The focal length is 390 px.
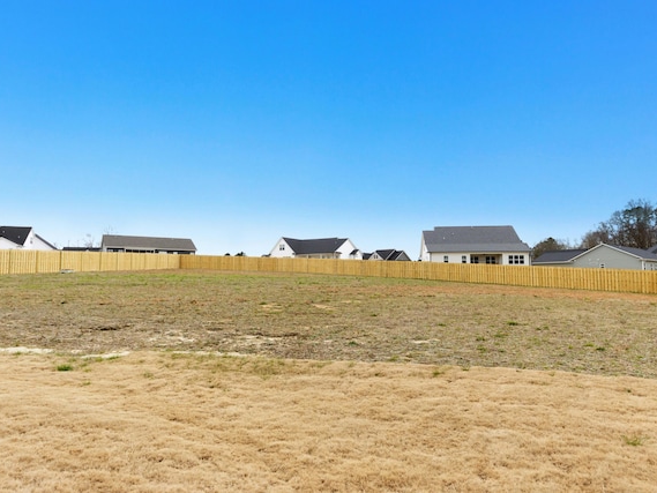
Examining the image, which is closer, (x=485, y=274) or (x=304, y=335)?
(x=304, y=335)

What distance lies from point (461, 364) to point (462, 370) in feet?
1.51

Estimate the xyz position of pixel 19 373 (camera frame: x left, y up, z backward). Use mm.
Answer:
(3875, -1594, -4787)

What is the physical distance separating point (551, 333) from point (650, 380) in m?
3.77

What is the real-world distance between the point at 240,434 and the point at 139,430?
0.87 m

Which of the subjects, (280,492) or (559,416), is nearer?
(280,492)

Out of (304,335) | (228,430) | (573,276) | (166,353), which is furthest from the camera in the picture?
(573,276)

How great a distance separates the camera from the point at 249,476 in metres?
2.69

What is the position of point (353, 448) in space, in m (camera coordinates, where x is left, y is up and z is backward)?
(-0.20, -1.59, -3.10)

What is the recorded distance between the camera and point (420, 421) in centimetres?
361

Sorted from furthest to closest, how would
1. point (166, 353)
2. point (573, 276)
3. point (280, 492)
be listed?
point (573, 276)
point (166, 353)
point (280, 492)

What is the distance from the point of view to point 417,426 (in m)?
3.52

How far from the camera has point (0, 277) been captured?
22350 mm

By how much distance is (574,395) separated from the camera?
14.3ft

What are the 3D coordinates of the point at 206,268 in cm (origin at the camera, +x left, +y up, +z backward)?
(1397, -254, -4444)

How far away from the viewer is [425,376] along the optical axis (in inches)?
195

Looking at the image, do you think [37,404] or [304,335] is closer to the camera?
[37,404]

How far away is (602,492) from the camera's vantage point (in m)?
2.62

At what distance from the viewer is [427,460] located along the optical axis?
295 cm

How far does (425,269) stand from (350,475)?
103 ft

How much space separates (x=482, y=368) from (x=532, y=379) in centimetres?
62

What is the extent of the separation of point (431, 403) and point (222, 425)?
81.1 inches

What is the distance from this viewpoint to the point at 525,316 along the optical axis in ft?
37.2
